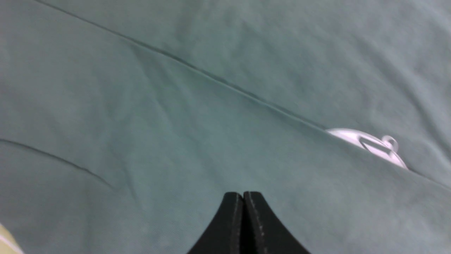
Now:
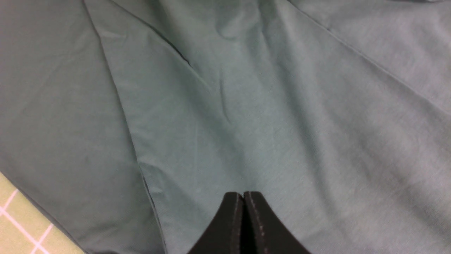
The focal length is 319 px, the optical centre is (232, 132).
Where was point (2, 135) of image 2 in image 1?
out of view
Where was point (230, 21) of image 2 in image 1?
out of view
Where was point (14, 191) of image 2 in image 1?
out of view
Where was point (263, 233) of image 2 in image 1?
on the gripper
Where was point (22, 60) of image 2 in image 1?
out of view
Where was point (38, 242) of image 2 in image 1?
out of view
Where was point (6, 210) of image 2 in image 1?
out of view
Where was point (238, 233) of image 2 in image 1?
on the gripper
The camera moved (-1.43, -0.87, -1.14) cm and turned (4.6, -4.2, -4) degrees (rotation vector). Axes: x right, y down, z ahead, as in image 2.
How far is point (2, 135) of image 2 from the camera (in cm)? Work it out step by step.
Same point in image 1: out of view, so can't triangulate
Depth by eye ≈ 31.2 cm
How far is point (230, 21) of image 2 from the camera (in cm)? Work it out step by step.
Same point in image 1: out of view, so can't triangulate
Depth by eye ≈ 28.1 cm
